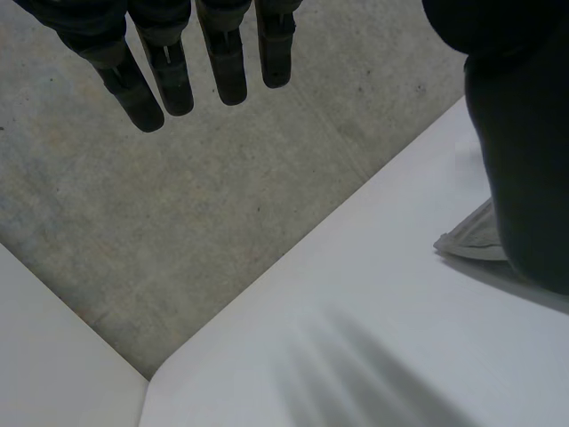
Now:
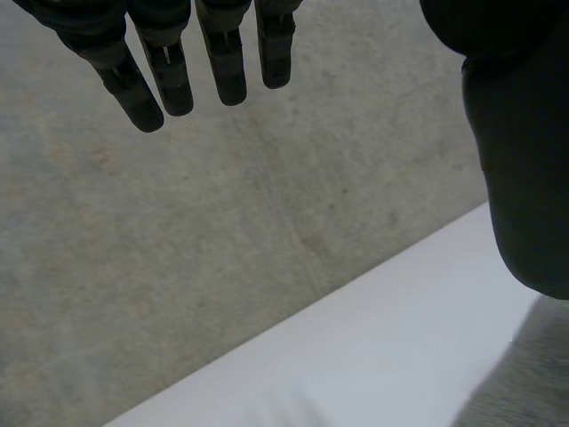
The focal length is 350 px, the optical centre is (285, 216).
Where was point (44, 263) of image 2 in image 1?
[107, 200]
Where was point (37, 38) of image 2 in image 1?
out of view
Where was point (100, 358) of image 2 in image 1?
[182, 274]
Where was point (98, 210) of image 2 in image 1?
[140, 139]
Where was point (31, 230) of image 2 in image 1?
[86, 172]
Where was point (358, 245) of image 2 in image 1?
[392, 124]
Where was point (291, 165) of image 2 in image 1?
[311, 56]
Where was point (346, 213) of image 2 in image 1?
[374, 94]
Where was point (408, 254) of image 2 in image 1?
[442, 121]
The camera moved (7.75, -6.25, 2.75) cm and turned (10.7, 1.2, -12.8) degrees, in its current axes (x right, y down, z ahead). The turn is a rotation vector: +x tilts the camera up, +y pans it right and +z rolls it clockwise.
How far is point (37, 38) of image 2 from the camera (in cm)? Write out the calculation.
In image 1: out of view, so can't triangulate
Depth by eye ≈ 57.2 cm
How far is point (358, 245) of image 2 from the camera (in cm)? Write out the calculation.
In image 1: (392, 124)
Lens distortion: small
Without the rotation = (392, 124) rotated by (-10.7, -1.2, 12.8) degrees = (392, 215)
Shift in x = 392 − 358 = 34 px
Pixels from centre = 392 − 285 = 107 px
Depth = (focal length × move right − pixels from centre × move ahead) / shift = (350 × 7.75 − 107 × 2.75) / 34 = (2712.5 − 294.25) / 34 = 2418.25 / 34 = 71.1 cm
